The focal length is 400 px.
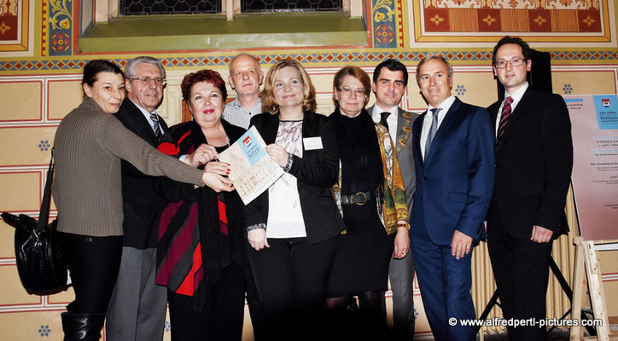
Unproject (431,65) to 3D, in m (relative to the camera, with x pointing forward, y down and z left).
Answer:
(2.81, -0.74, -0.86)

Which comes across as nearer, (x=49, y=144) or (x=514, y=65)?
(x=514, y=65)

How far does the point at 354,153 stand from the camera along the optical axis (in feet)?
8.19

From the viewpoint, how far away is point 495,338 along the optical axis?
364cm

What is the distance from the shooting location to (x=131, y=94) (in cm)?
295

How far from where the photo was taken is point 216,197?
219 cm

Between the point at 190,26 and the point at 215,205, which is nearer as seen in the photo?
the point at 215,205

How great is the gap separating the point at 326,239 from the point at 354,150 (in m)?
0.63

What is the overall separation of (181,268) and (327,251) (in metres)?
0.77

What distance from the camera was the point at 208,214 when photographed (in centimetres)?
214

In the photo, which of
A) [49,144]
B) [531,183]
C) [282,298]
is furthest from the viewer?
[49,144]

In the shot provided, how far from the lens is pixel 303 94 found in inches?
94.7

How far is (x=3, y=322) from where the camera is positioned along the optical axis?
3.59 m

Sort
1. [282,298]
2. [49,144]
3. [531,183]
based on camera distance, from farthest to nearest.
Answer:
[49,144] > [531,183] > [282,298]

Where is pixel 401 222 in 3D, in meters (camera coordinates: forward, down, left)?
(2.58, 0.34, -0.59)

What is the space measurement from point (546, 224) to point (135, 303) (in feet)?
8.63

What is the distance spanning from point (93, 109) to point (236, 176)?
3.29 ft

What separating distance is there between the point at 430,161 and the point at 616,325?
272cm

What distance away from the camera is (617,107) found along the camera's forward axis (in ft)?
11.2

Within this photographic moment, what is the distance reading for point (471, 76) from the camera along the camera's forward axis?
3936mm

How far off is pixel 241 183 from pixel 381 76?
4.50 ft

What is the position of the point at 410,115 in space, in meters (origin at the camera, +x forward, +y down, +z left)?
(3.02, -0.41, -0.76)

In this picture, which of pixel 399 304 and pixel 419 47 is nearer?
pixel 399 304
